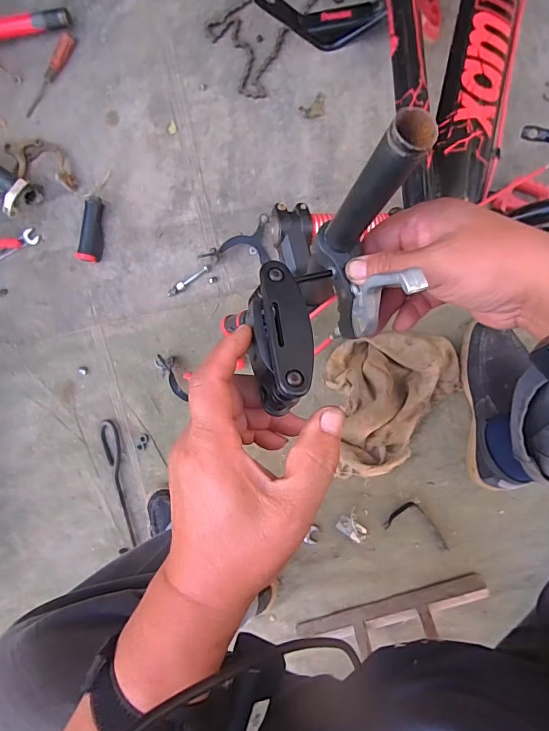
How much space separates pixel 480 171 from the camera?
1.687ft

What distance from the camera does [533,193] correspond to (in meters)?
0.645

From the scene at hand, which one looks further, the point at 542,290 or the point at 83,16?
the point at 83,16

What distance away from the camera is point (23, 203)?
2.248ft

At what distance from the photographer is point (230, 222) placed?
0.706 m

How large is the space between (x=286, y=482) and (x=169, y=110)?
68.9cm

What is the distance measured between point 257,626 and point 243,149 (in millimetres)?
801

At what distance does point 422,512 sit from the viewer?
70.6 cm

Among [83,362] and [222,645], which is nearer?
[222,645]

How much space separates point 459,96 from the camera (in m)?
0.507

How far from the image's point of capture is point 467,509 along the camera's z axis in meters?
0.702

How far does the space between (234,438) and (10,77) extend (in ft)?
2.618

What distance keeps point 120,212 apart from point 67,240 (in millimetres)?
101

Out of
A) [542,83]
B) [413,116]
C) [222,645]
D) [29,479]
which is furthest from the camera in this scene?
[29,479]

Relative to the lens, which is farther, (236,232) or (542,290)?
(236,232)

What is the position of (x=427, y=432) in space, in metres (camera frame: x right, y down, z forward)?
(0.251, 0.110, 0.706)

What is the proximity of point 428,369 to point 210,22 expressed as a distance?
25.08 inches

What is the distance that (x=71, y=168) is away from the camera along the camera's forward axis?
705 millimetres

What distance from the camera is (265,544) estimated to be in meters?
0.218

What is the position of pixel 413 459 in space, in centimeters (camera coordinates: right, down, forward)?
(22.8, 15.5, 70.5)

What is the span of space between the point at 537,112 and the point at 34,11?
2.578ft

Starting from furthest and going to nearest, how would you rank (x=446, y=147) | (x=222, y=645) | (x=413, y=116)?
(x=446, y=147), (x=222, y=645), (x=413, y=116)

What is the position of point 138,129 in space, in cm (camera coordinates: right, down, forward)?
(-22.1, -38.3, 69.7)
